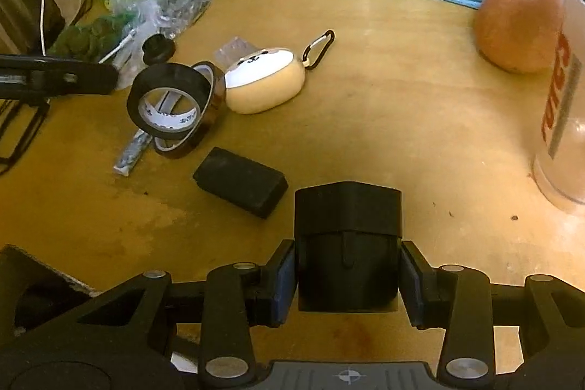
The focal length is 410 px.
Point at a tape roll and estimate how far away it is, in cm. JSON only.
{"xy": [200, 82], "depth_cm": 30.3}
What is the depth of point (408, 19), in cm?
38.5
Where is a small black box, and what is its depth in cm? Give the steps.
Position in the image: (245, 183)
Edge pixels: (230, 202), (250, 160)
Size in the image = √((250 - 230)² + (202 - 160)²) = 47 px
True size ≈ 3.4 cm
Depth = focal length · true size / size in the image = 410 · 3.4 / 47 = 29.7 cm
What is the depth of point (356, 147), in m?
0.304
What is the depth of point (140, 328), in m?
0.063
